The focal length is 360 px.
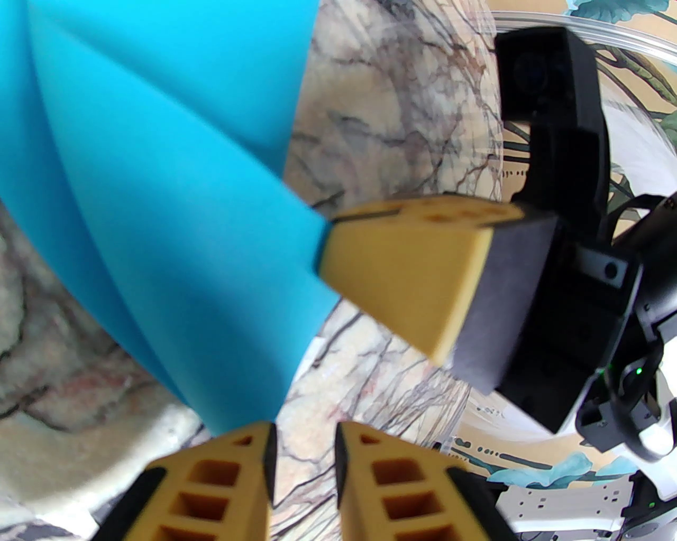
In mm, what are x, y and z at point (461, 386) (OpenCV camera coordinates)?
(260, 213, 520)

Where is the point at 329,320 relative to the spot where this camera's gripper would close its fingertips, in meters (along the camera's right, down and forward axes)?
(0.015, -0.019, 0.060)

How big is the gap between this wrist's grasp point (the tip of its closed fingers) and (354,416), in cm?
11.7

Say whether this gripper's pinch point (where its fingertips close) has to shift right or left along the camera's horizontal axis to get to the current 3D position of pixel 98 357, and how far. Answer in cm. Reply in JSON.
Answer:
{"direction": "left", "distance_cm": 4.6}

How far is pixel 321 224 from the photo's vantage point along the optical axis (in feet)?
0.283

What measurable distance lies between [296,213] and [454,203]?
0.053m

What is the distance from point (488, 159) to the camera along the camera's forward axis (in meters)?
0.391

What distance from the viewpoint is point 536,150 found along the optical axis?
12.4cm

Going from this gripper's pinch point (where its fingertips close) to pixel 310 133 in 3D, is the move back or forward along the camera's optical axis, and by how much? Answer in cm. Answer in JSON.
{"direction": "forward", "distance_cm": 2.9}

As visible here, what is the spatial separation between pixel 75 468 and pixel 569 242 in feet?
0.559

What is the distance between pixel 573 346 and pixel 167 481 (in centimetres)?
12.3

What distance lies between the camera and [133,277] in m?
0.072

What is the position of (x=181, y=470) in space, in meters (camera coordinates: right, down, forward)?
(-0.026, 0.044, 0.060)

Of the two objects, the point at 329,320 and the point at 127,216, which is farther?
the point at 329,320

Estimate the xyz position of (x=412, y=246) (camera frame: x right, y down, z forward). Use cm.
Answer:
(2.4, -0.3, 7.8)

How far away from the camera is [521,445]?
57.8cm

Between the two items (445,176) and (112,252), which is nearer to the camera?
(112,252)

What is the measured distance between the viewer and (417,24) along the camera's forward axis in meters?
0.182

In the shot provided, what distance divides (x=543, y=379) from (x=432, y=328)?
0.058 m

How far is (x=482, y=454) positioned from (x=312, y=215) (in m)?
0.828

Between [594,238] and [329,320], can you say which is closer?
[594,238]

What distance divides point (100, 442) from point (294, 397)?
0.280ft

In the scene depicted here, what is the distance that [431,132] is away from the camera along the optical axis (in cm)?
21.4

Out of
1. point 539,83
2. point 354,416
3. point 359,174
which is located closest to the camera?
point 539,83

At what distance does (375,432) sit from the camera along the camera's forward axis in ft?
0.255

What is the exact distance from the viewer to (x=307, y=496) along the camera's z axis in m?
0.170

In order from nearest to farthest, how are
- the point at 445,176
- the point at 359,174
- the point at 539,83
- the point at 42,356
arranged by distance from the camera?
the point at 42,356, the point at 539,83, the point at 359,174, the point at 445,176
